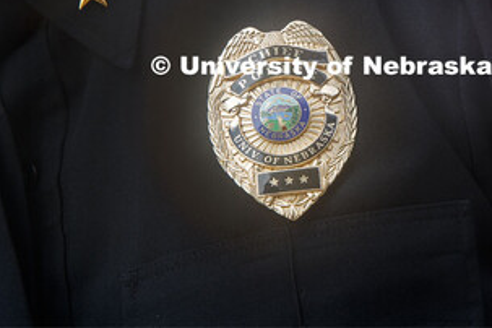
Camera distance of the gold police badge? The camera is 435mm from the gold police badge.
Based on this photo, what's the distance between point [56, 91] and the gold police badge at [281, 116]? 106mm
How far away does point [56, 91] sit from the point where this was shot? The camera is 475mm from point [56, 91].
